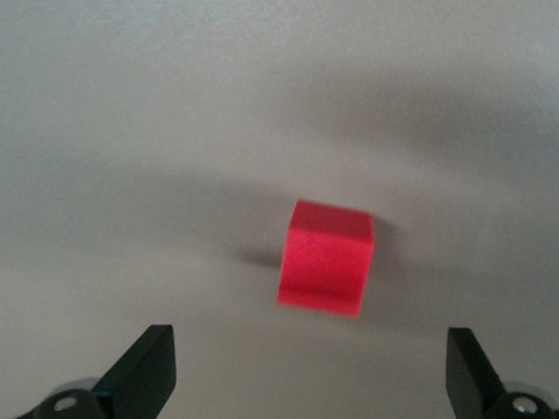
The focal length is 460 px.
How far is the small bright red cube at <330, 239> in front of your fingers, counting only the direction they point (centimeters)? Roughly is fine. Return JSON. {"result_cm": 2}
